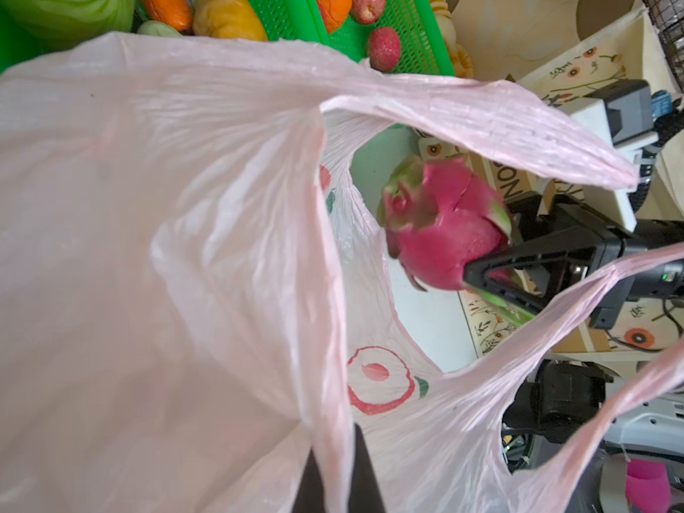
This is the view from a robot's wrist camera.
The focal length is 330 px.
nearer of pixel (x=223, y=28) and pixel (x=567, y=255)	Pixel (x=567, y=255)
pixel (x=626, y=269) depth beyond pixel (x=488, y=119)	7.2cm
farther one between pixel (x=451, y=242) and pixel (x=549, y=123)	Pixel (x=451, y=242)
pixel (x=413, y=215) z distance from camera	23.9cm
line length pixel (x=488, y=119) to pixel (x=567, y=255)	13.1cm
